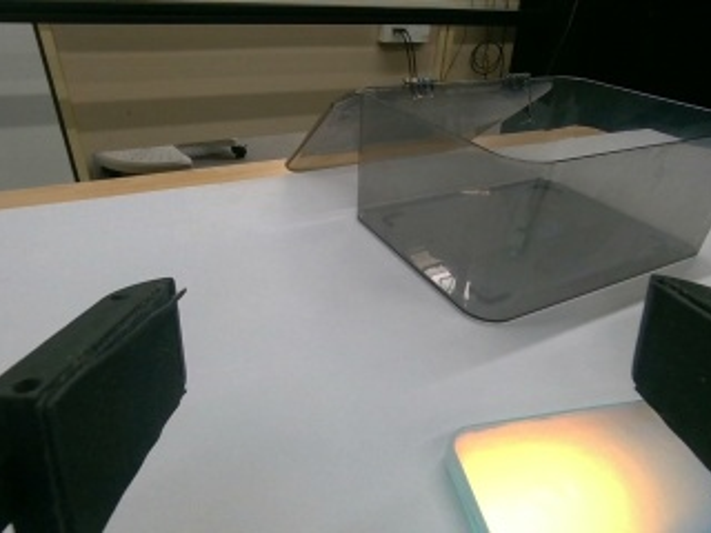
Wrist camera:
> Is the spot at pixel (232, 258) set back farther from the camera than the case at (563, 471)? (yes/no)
yes
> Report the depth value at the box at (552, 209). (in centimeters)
24.3
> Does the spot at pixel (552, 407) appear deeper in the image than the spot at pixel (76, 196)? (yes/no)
no
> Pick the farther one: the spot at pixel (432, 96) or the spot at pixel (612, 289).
spot at pixel (432, 96)
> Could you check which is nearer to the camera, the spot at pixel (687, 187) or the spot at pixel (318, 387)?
spot at pixel (318, 387)
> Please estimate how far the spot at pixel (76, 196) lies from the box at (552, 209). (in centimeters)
40.1
